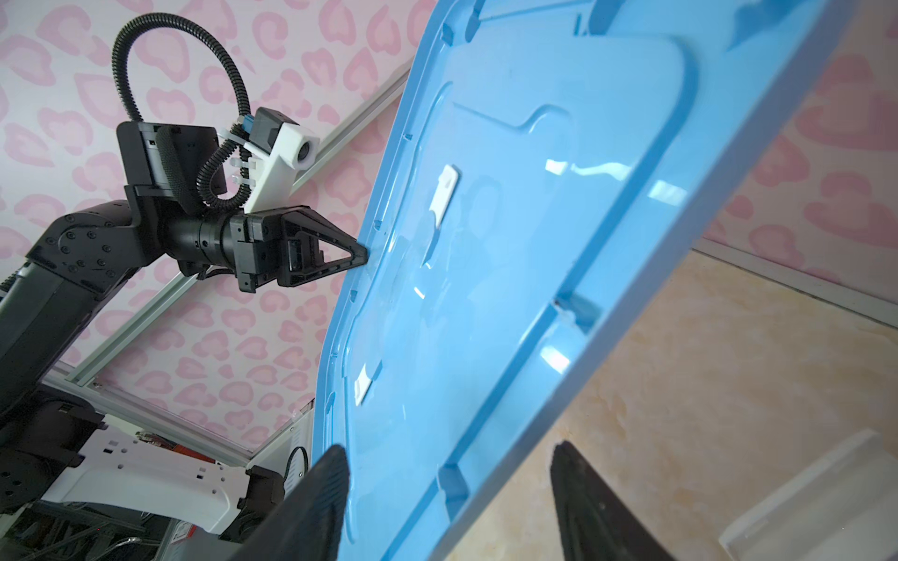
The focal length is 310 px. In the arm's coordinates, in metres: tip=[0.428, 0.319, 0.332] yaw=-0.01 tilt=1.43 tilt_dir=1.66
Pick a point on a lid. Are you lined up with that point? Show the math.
Lid: at (584, 125)
Going straight down, the gripper lands at: (477, 486)
Offset right in the picture ~ 0.077 m
Offset up in the picture ~ 0.054 m
Picture right, in the arm's axes = (cos(yaw), sin(yaw)) = (cos(-0.01), sin(-0.01)) = (1.000, -0.010)
Picture up, in the arm's axes = (-sin(yaw), cos(yaw)) = (0.010, 1.000)
Move = offset right * picture right + offset up * picture up = 0.077 * (1.000, -0.010) + 0.054 * (0.010, 1.000) = (0.078, 0.053) m
Target = tip + move = (0.428, 0.319) + (0.078, 0.053) = (0.506, 0.372) m
Distance to move = sqrt(0.078**2 + 0.053**2) = 0.094 m
Lined up (within 0.02 m)? 0.094 >= 0.02, so no
